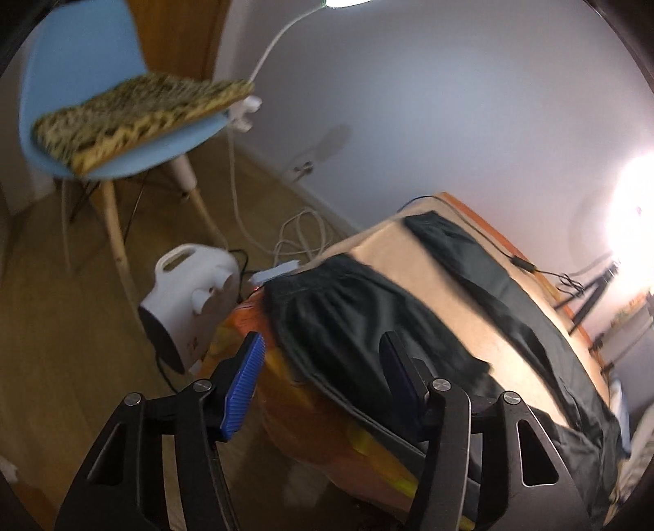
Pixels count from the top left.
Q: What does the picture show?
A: Black gripper jaws reach toward dark trousers laid on a light brown surface, with a blue chair and a white portable appliance on the floor to the left.
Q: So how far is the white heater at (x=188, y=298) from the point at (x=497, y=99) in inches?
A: 30.8 inches.
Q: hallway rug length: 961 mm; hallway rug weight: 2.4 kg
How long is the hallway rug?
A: The hallway rug is 961 mm long.
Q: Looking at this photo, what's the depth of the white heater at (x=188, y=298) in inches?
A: 13.6 inches.
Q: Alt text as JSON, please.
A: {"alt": "Dark trousers spread on a light brown surface in front of black gripper jaws, near a blue chair and a bright lamp"}
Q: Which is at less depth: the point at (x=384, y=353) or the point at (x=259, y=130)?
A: The point at (x=384, y=353).
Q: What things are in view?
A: There are dark trousers, a blue chair with a leopard-print cushion, a white appliance, cables, a bright lamp, a wall outlet and black gripper jaws.
